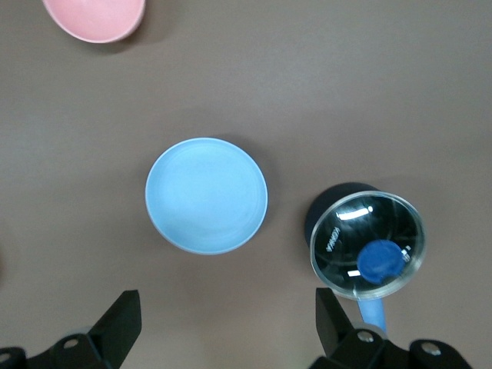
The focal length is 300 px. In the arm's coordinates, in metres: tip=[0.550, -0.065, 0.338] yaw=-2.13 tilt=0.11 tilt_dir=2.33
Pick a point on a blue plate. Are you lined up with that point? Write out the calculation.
Blue plate: pixel (207, 195)
Where the gripper would land: (244, 177)
Error right in the picture ≈ -0.063 m
Error up in the picture ≈ -0.032 m
Picture right, in the arm's axes = (cos(yaw), sin(yaw)) = (cos(-2.13), sin(-2.13)) = (-0.531, -0.848)
Picture up, in the arm's axes = (-sin(yaw), cos(yaw)) = (0.848, -0.531)
Move = error right × picture right + error up × picture up = -0.063 × (-0.531, -0.848) + (-0.032) × (0.848, -0.531) = (0.006, 0.070) m
New position = tip + move = (0.550, -0.065) + (0.006, 0.070) = (0.556, 0.005) m
Distance to move = √(0.006² + 0.070²) = 0.070 m
Lined up (within 0.02 m)? 0.070 ≥ 0.02, so no
